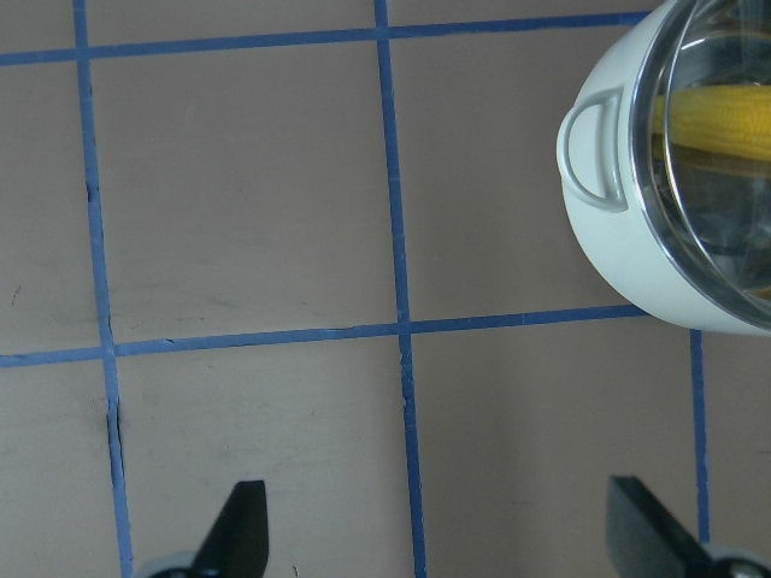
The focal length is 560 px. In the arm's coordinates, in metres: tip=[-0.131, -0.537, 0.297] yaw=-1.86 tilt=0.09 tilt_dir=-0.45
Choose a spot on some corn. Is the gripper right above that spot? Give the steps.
Corn: at (716, 119)
Where the gripper would land: (399, 355)
Offset right in the picture: about 0.208 m
Offset up in the picture: about 0.165 m
Picture right, in the arm's axes = (cos(yaw), sin(yaw)) = (cos(-1.86), sin(-1.86)) = (-0.285, -0.958)
Picture up, in the arm's axes = (-sin(yaw), cos(yaw)) = (0.958, -0.285)
Move = offset right * picture right + offset up * picture up = 0.208 * (-0.285, -0.958) + 0.165 * (0.958, -0.285) = (0.099, -0.246) m
New position = tip + move = (-0.131, -0.537) + (0.099, -0.246) = (-0.032, -0.783) m
Distance to move = sqrt(0.099^2 + (-0.246)^2) = 0.265 m
Lined up (within 0.02 m)? 0.265 >= 0.02, so no
